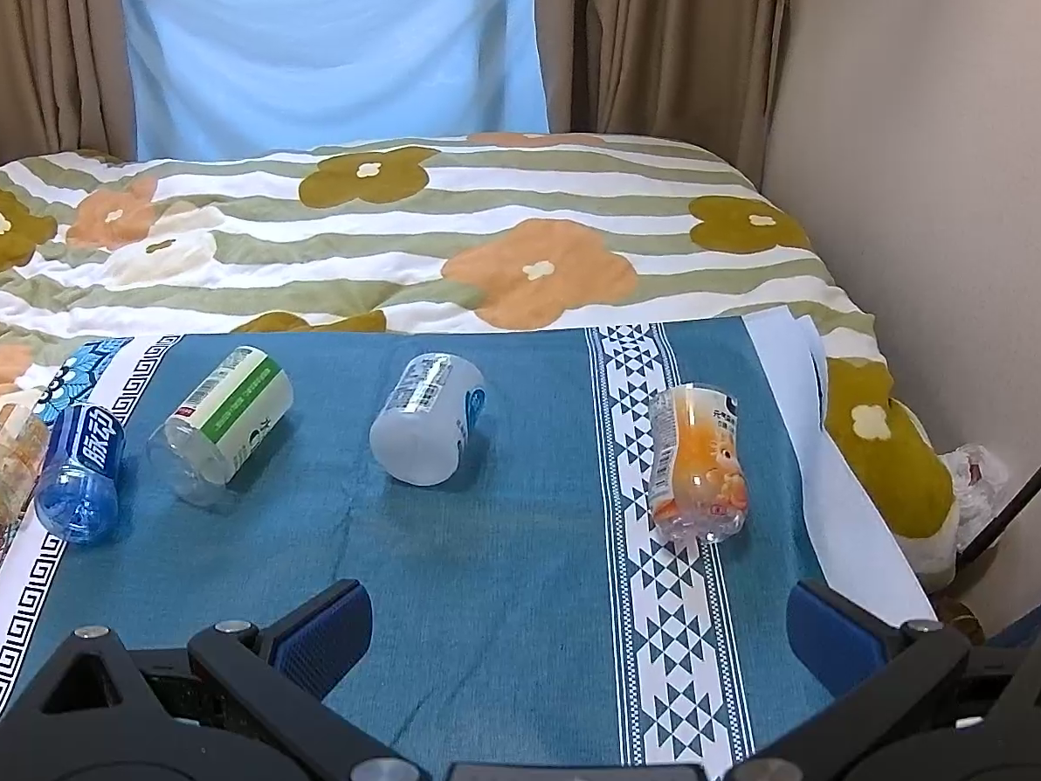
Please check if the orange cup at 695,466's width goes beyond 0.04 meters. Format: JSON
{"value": true}
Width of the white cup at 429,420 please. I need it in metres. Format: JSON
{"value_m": 0.059}
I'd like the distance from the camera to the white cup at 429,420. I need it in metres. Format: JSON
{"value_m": 0.402}
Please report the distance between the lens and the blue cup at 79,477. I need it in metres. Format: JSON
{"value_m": 0.352}
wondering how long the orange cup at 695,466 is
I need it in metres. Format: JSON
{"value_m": 0.100}
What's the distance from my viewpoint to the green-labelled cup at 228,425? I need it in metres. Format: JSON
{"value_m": 0.401}
